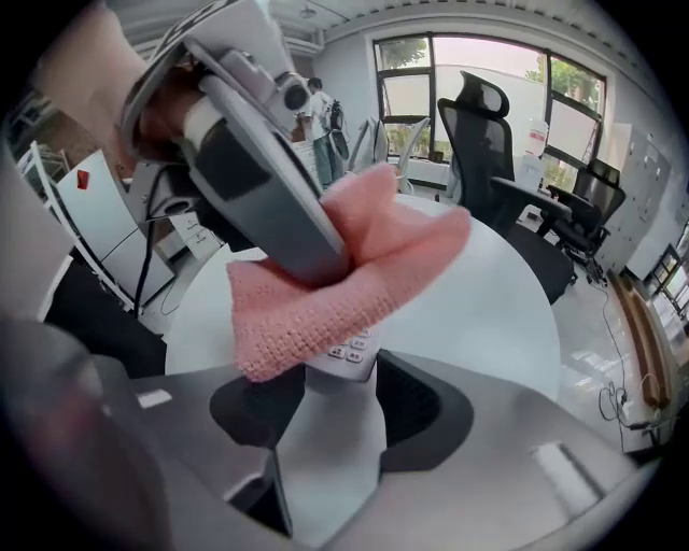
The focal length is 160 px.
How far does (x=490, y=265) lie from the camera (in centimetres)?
16.0

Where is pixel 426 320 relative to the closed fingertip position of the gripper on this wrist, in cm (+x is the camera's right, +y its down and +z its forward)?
(8.1, -1.1, 2.5)

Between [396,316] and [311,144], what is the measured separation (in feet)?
9.31

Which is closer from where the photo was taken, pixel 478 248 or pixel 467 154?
pixel 478 248

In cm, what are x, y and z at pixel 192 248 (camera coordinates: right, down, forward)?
(-166.6, -27.0, 140.0)

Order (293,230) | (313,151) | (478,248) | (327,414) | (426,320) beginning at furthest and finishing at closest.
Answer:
(313,151) > (478,248) > (426,320) > (327,414) > (293,230)

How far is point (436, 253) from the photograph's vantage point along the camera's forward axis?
0.07m

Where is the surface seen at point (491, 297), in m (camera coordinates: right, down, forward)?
(0.152, 0.026, 0.131)

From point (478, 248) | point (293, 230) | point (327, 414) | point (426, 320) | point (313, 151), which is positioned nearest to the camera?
point (293, 230)

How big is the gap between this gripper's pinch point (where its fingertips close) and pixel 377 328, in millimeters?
41

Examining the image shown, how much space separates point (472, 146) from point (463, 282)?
735 mm

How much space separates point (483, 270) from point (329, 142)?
262.9 centimetres

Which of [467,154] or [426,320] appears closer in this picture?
[426,320]

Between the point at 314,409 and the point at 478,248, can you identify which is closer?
the point at 314,409

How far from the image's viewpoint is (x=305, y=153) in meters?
2.07

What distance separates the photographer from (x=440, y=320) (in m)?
0.13

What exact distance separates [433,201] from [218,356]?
0.41 m

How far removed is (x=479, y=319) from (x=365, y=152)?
3.257 ft

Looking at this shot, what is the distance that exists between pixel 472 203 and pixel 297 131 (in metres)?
2.99

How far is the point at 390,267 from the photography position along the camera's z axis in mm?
78

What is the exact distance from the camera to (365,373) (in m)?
0.07

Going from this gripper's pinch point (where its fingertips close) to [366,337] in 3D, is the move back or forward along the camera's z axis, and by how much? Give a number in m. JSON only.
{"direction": "back", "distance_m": 0.027}

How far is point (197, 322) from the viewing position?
0.15 m

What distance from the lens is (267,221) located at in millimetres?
61

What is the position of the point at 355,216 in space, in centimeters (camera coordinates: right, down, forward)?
(0.6, -2.8, 8.0)

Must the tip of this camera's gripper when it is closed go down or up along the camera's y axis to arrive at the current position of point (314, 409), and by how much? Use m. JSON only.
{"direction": "down", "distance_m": 0.042}

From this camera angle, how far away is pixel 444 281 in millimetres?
157
